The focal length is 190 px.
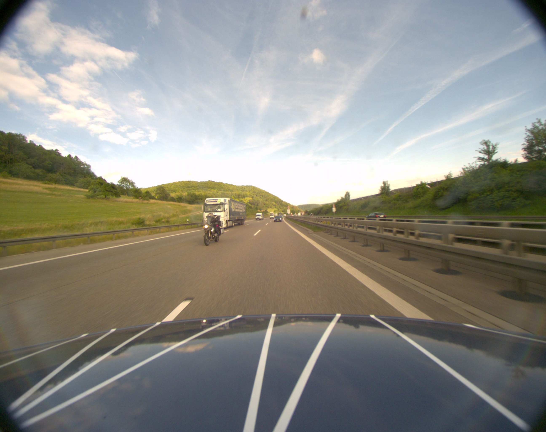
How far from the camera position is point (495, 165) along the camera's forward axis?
85.8ft

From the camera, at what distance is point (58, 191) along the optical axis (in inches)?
2657

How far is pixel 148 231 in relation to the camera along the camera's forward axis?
747 inches

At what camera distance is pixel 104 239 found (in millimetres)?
14987

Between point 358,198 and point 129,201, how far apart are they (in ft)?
284

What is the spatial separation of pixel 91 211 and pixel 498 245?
62845 millimetres

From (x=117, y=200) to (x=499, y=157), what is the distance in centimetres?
9726

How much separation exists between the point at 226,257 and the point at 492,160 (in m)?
38.7

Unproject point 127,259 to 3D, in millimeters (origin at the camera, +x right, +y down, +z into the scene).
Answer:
(-6055, 1711, 7930)

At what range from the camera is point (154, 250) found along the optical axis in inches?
397

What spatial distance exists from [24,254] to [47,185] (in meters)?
92.5

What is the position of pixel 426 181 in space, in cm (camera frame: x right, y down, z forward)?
(3230, -780, 4066)

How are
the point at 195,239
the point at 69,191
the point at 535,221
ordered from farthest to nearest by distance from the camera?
the point at 69,191 → the point at 535,221 → the point at 195,239

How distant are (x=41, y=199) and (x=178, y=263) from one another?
70.8m

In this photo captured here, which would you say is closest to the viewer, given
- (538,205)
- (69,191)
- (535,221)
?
(535,221)

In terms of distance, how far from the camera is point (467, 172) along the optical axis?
89.7 feet

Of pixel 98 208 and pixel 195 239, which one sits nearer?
pixel 195 239

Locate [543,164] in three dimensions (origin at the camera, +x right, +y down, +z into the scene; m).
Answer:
(28.86, -5.68, 20.53)

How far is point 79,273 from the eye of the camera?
19.9ft

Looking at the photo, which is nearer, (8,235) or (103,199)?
(8,235)

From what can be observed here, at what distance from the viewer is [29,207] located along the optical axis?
38.6 meters

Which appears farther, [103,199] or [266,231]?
[103,199]

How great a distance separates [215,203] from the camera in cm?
2264
